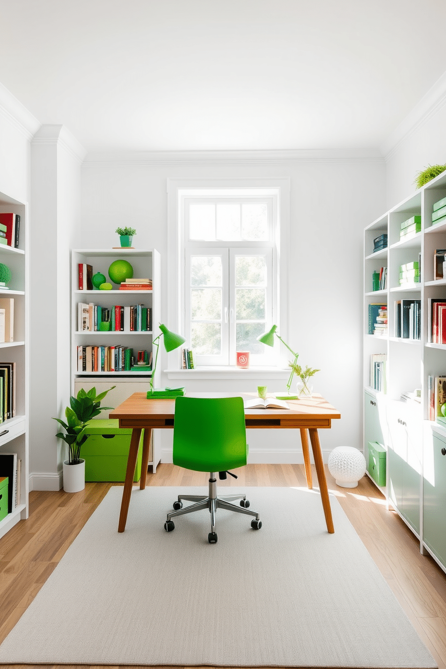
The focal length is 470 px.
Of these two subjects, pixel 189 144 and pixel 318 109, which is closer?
pixel 318 109

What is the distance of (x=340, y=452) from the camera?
12.0 ft

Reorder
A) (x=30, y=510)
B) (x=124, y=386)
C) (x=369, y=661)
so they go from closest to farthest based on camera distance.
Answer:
(x=369, y=661) < (x=30, y=510) < (x=124, y=386)

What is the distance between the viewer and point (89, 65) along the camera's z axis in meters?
2.77

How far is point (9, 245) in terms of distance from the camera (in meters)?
2.87

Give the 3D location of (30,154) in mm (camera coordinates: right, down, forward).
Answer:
(-1506, -1404, 3640)

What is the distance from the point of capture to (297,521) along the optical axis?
2.98m

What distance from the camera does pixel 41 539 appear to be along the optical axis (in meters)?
2.76

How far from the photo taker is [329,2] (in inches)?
87.6

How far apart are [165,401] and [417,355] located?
178 cm

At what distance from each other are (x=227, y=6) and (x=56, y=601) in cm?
290

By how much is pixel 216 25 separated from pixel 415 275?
70.2 inches

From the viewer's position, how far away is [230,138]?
154 inches

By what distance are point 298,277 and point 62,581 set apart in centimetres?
305

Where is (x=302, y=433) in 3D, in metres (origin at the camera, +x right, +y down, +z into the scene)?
(0.61, 0.76, 3.59)

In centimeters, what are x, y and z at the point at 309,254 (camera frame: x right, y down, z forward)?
(79, -73, 428)

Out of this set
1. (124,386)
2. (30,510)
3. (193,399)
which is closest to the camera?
(193,399)

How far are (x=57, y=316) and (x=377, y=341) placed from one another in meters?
2.65

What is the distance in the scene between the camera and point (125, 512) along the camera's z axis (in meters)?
2.82

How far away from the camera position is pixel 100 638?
186 centimetres

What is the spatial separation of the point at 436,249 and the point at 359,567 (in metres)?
1.76

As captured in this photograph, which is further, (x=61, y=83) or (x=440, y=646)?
(x=61, y=83)

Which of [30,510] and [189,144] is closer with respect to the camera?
[30,510]
